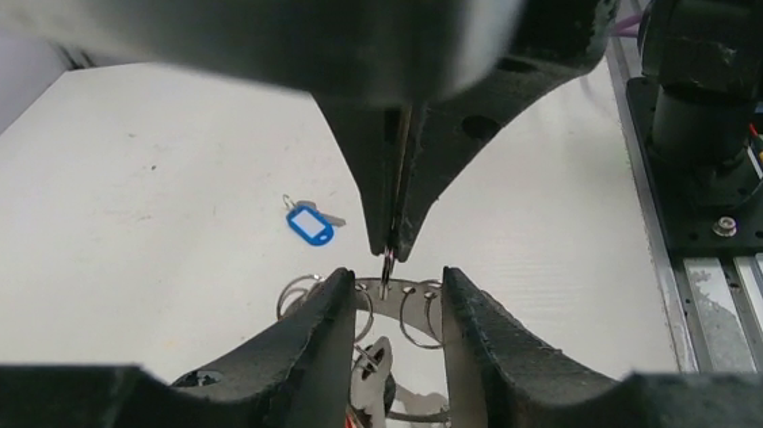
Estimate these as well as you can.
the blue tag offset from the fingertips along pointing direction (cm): 18.8
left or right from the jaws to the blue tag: left
